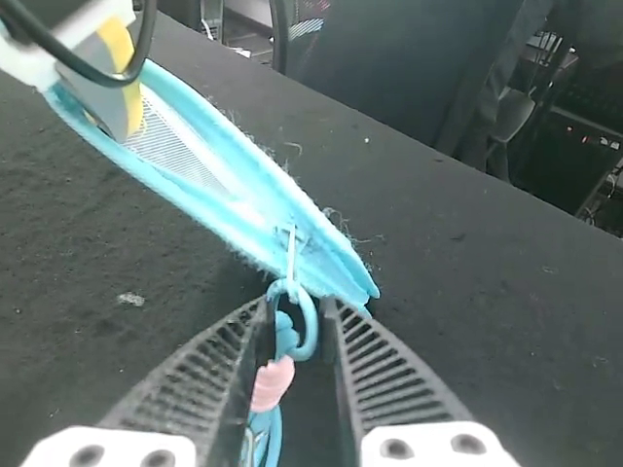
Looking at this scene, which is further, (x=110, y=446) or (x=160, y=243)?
(x=160, y=243)

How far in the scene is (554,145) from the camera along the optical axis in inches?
51.37

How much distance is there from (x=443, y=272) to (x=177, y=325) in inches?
7.58

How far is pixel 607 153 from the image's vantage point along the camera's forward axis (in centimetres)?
123.8

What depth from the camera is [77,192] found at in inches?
13.35

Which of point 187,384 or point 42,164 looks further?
point 42,164

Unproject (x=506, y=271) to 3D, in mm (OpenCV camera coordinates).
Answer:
(145, 30, 341)

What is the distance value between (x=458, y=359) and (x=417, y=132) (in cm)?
49.1

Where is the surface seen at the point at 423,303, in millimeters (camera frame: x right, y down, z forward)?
(73, 49, 309)

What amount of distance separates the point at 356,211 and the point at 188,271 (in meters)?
0.146

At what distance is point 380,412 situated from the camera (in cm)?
8.8

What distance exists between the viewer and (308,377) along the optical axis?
0.259 m

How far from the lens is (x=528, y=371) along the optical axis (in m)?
0.282

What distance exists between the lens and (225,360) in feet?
0.338

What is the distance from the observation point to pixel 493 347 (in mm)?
291

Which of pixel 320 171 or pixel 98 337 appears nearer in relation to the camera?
pixel 98 337

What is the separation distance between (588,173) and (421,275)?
120.2 cm
